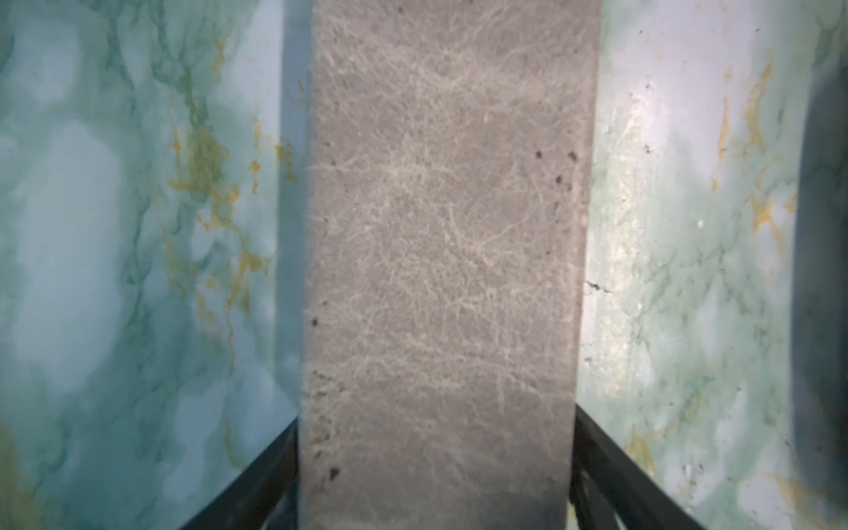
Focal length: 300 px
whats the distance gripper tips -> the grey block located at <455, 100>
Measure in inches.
I'd put it at 3.4 inches.
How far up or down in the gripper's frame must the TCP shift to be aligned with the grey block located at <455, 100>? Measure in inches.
Go 3.4 inches up.
